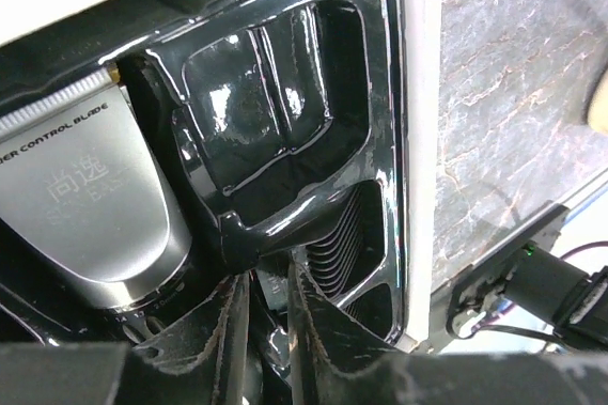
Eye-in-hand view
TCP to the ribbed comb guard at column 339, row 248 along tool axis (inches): 0.4
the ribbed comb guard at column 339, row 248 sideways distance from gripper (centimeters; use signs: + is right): 2.6
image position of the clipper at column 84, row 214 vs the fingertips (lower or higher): higher
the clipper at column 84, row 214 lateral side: left
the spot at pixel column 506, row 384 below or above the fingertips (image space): below
